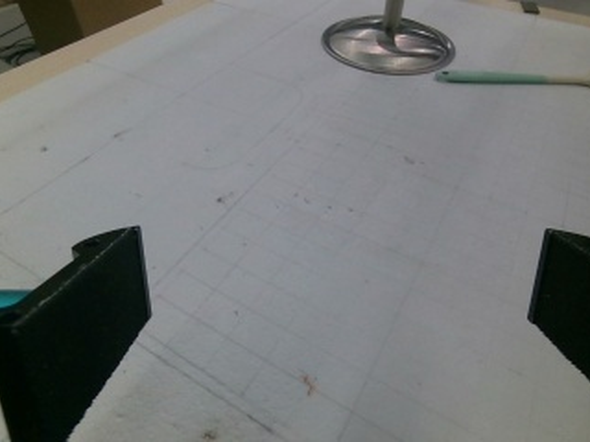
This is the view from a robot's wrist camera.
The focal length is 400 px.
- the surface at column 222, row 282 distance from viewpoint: 229 mm
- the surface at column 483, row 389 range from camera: 189 mm
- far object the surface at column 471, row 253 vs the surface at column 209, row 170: The surface at column 209, row 170
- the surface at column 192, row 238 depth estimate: 251 mm
